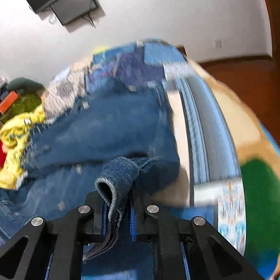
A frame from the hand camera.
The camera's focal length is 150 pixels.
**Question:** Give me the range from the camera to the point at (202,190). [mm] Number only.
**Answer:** 211

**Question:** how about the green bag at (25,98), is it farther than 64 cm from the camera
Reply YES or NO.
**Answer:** YES

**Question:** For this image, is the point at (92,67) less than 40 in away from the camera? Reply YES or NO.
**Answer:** YES

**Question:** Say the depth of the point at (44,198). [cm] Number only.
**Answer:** 26.4

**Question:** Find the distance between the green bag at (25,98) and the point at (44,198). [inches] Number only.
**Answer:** 67.0

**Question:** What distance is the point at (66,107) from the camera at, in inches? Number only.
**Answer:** 25.7

